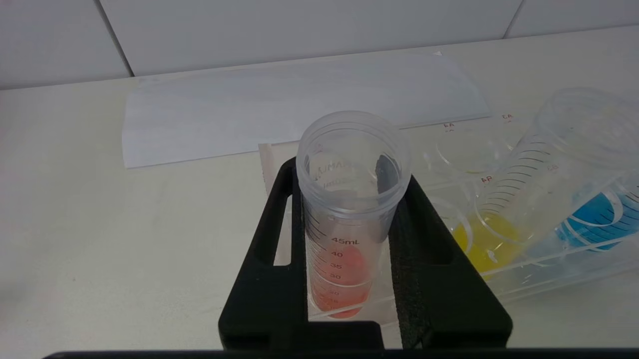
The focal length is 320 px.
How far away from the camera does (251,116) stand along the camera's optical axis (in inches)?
10.59

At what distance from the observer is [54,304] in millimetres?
176

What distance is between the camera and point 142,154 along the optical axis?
24.3 centimetres

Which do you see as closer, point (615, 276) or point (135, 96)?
point (615, 276)

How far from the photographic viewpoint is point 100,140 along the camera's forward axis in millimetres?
251

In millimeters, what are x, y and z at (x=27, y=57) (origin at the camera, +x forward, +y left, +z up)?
(267, 241, 101)

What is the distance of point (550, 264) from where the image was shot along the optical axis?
0.199 metres

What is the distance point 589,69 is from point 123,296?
0.466 metres

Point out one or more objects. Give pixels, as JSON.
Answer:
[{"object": "clear plastic tube rack", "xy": [573, 269]}]

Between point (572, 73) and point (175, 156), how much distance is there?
0.396 m

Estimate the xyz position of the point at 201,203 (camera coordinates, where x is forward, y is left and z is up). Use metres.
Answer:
(0.220, 0.078, -0.018)

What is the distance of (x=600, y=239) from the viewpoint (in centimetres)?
17.6

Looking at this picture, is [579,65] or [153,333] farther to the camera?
[579,65]

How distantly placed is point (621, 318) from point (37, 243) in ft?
1.151

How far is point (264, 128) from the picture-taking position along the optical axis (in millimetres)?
262

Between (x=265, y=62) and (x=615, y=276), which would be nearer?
(x=615, y=276)

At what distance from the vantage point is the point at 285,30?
0.985ft

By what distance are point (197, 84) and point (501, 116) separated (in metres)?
0.275
